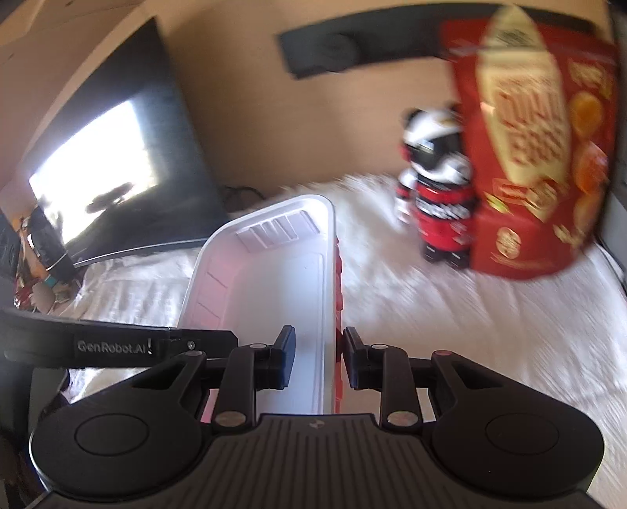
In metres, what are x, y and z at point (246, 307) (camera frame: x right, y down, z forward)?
(-0.046, 0.029, 0.186)

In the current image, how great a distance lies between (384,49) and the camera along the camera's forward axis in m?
0.32

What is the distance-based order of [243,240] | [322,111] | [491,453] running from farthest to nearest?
[322,111], [243,240], [491,453]

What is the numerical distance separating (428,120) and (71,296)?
1.09m

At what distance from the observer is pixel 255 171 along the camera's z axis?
54.5 cm

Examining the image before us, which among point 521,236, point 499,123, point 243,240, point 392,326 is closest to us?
point 243,240

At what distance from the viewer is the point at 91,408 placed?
4.7 cm

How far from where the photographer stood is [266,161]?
0.52m

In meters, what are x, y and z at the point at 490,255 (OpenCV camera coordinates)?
(0.246, -0.011, 0.363)

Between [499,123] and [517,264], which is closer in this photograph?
[499,123]

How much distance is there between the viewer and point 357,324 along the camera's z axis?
40.3 cm

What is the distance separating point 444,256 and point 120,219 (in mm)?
664

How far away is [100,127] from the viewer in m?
0.41

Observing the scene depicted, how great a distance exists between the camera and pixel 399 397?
0.06 metres

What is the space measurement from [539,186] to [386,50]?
0.878 ft

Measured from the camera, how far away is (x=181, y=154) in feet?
1.35

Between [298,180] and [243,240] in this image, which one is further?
[298,180]

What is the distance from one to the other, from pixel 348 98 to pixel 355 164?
0.384ft

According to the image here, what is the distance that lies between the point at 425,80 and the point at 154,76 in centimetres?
41.1

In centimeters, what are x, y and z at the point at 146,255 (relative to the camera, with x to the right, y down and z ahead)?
(-40.2, -2.0, 60.5)

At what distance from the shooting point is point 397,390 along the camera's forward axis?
0.07 meters

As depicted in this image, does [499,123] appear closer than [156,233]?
Yes

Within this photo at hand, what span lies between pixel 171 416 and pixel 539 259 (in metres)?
0.43
